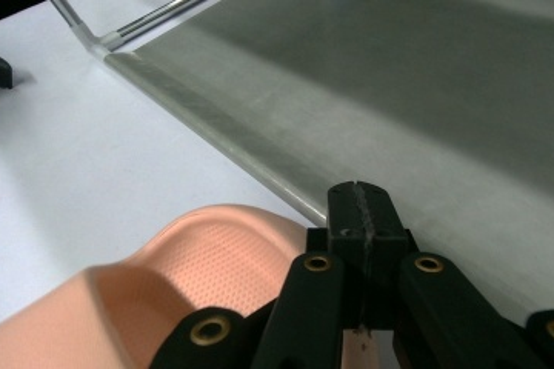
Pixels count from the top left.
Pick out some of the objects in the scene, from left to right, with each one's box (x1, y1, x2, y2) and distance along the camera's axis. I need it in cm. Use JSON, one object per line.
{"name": "black plastic part", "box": [251, 252, 345, 369], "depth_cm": 6.6}
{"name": "black plastic part", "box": [328, 181, 409, 329], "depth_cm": 10.0}
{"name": "black plastic part", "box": [399, 252, 546, 369], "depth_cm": 6.4}

